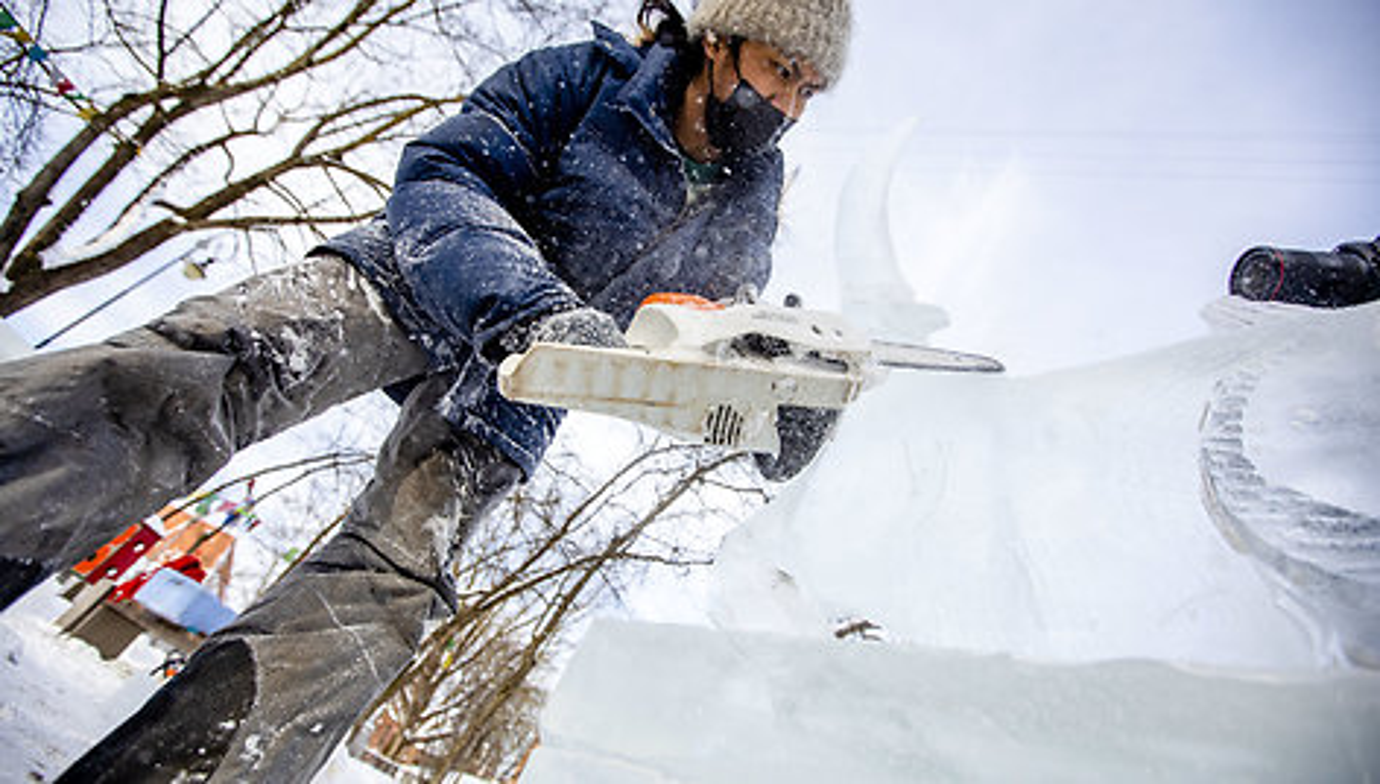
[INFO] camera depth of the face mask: 116.9 cm.
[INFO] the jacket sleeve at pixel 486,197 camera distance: 97.2 cm.
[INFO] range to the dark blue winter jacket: 111.0 cm.
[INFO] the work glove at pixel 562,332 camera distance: 76.4 cm.
